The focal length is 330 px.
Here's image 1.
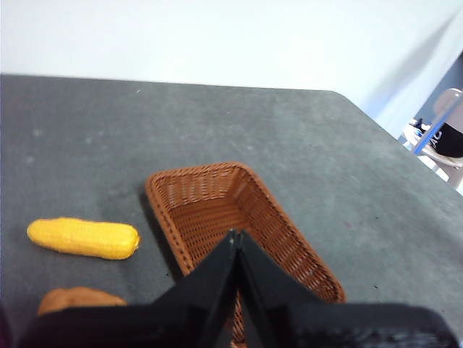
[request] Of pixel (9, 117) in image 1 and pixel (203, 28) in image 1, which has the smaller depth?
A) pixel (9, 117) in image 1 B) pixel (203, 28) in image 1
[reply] A) pixel (9, 117) in image 1
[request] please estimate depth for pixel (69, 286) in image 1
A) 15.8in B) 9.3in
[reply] A) 15.8in
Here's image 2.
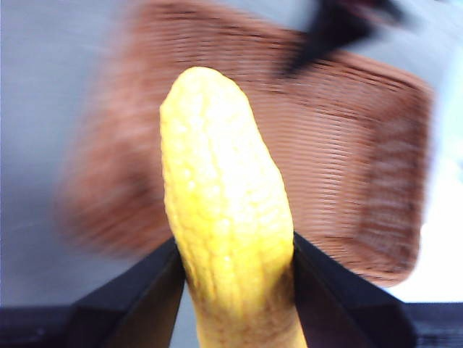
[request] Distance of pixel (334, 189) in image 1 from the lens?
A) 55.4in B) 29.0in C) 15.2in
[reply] B) 29.0in
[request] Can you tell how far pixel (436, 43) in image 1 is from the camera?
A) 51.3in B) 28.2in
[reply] A) 51.3in
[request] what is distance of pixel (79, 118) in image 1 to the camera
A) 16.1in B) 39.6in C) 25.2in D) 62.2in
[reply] C) 25.2in
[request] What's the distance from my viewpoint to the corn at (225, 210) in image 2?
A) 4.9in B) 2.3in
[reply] A) 4.9in
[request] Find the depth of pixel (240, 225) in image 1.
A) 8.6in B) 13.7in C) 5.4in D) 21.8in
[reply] D) 21.8in
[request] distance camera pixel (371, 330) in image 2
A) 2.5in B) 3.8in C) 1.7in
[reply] B) 3.8in
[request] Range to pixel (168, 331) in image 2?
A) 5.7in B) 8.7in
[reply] A) 5.7in
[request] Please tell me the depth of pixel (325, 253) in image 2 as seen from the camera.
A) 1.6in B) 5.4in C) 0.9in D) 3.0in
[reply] B) 5.4in
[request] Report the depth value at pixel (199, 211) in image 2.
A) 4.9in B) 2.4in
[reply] A) 4.9in
